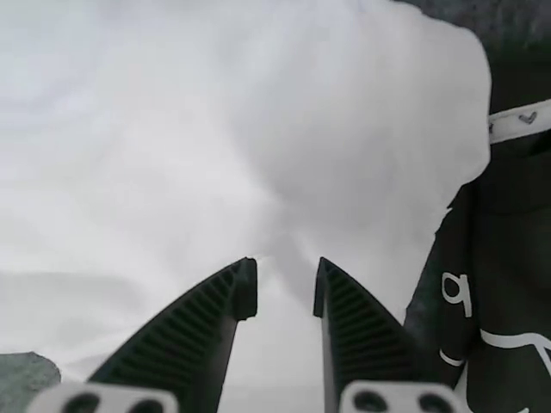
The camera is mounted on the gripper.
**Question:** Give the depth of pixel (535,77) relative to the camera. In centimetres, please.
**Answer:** About 13.7 centimetres

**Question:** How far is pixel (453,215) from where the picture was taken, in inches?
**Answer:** About 6.0 inches

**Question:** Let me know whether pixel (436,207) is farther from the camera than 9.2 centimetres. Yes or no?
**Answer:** Yes

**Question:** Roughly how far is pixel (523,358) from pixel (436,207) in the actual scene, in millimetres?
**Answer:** About 63 millimetres

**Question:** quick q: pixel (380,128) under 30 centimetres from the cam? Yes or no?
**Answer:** Yes

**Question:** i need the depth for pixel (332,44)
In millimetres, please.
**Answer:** About 140 millimetres

